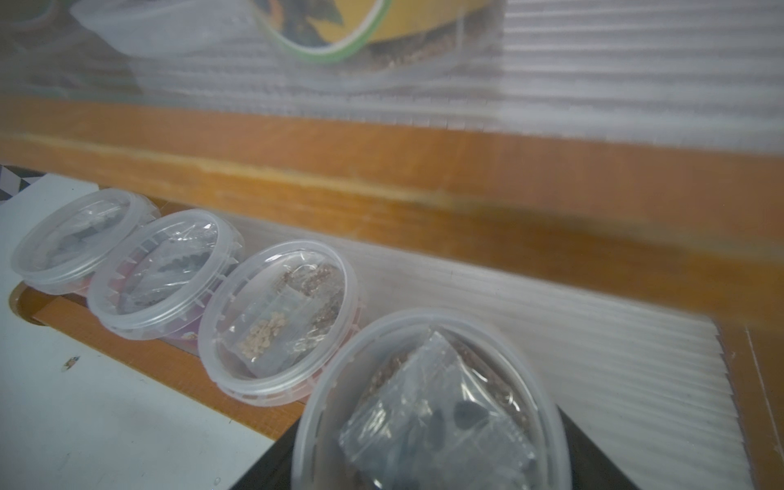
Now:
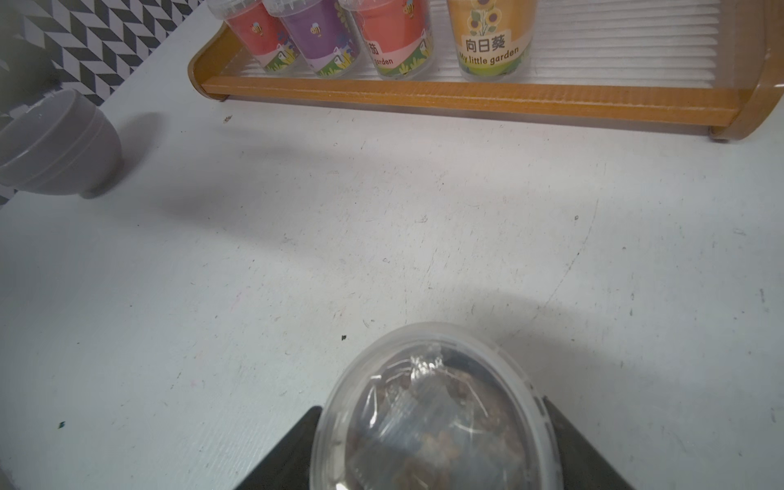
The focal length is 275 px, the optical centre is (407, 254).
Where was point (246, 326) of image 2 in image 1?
out of view
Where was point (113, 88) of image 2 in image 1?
out of view
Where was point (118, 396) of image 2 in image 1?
out of view
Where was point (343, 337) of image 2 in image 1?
out of view
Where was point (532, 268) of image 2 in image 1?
out of view
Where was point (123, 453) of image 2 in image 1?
out of view
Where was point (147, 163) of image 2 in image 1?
out of view
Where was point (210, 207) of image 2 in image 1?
out of view
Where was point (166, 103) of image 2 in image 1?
out of view
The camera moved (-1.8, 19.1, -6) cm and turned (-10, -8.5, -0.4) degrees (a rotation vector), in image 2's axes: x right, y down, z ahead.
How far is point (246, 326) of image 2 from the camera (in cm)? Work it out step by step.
Same point in image 1: out of view, so can't triangulate
Depth by eye ≈ 18.8 cm
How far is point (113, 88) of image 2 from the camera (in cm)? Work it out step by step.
Same point in image 1: out of view, so can't triangulate
Depth by eye ≈ 46.3 cm
